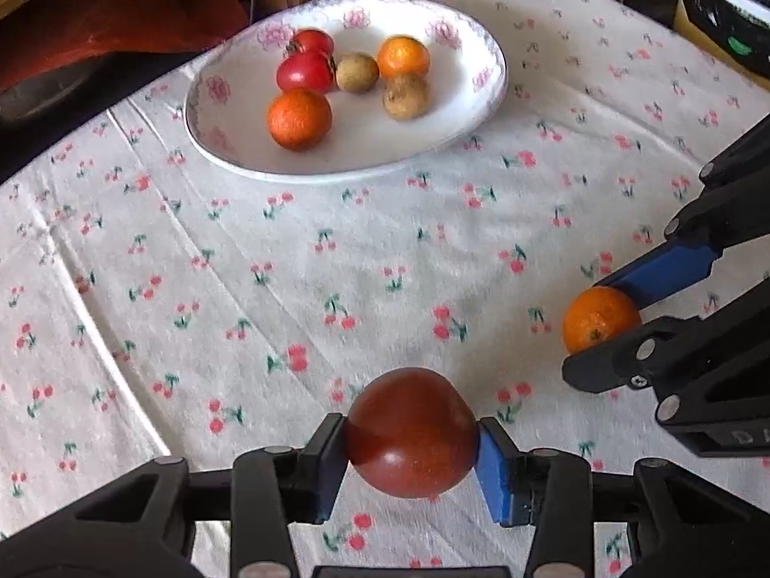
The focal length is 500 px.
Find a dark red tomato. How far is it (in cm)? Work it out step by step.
Location: (411, 430)
Opposite edges: (375, 380), (446, 490)
Size in the image = √((446 − 375)² + (490 − 380)²) = 131 px
Real size ≈ 3.9 cm
Depth = focal length × real size ÷ size in the image = 500 × 3.9 ÷ 131 = 14.9 cm
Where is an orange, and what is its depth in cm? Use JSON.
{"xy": [600, 319], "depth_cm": 17.0}
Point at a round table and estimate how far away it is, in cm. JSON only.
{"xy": [71, 314], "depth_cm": 21.6}
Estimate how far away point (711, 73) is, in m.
0.29
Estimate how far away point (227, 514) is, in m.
0.09
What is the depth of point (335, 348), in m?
0.21
